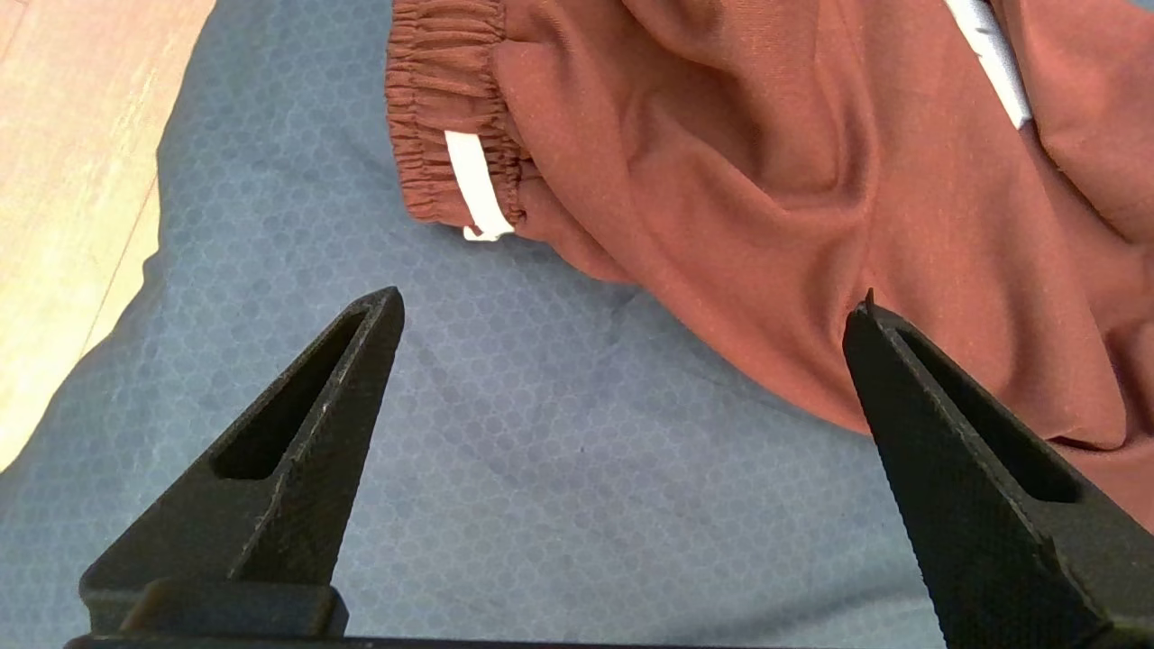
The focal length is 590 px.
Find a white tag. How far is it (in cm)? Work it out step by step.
Location: (466, 154)
Edges: (470, 133), (490, 241)
Size in the image = √((490 − 470)² + (241 − 133)²) = 110 px
Actual size ≈ 3.7 cm
Distance = focal length × actual size ÷ size in the image = 590 × 3.7 ÷ 110 = 19.8 cm
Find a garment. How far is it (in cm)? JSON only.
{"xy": [763, 159], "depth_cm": 19.5}
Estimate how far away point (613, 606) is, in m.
0.229
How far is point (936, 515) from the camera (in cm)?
8.8
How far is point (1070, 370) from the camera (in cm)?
22.0
